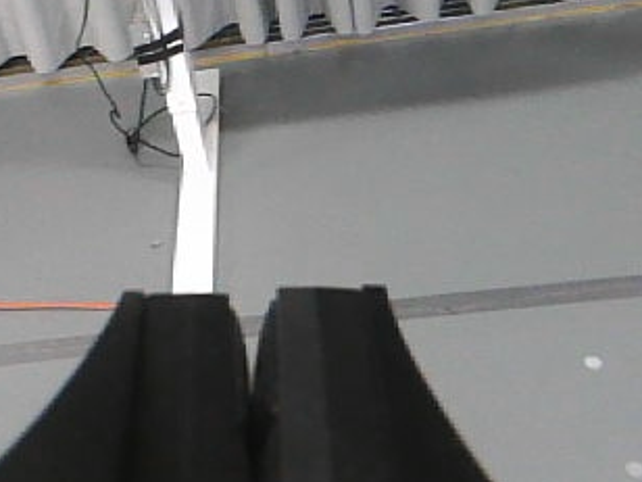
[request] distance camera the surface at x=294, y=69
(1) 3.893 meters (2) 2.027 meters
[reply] 2
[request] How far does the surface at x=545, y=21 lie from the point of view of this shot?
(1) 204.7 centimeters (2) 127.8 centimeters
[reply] 1
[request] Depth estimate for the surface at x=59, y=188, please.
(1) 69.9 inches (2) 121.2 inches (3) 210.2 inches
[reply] 1
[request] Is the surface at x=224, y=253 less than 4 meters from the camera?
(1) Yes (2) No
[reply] 1
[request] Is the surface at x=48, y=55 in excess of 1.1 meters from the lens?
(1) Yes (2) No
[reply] 1
